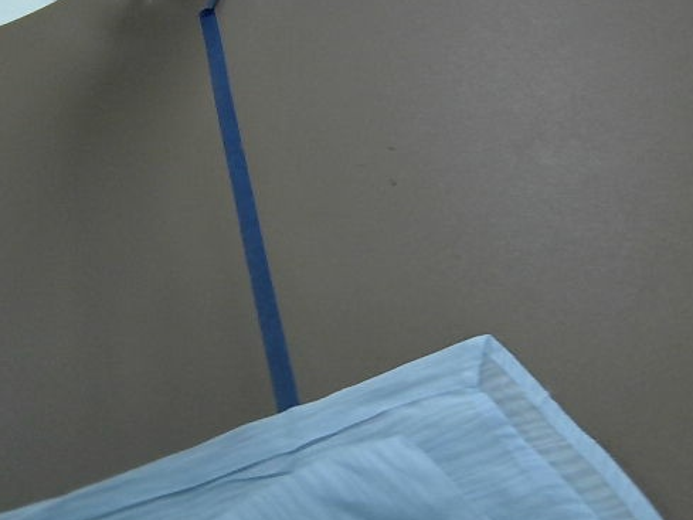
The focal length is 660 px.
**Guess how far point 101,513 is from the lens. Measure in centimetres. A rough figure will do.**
28

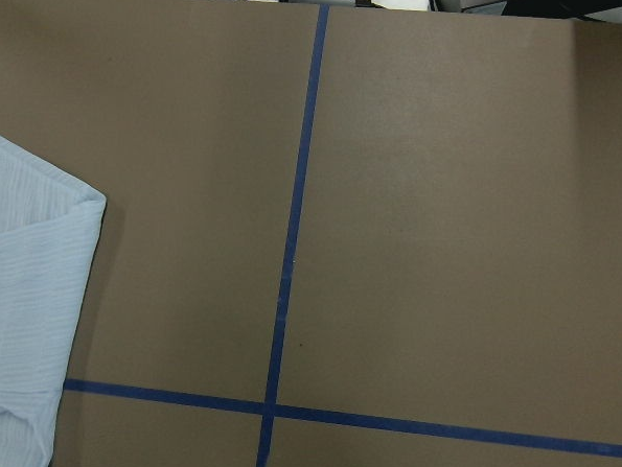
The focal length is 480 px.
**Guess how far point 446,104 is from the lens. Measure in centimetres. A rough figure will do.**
47

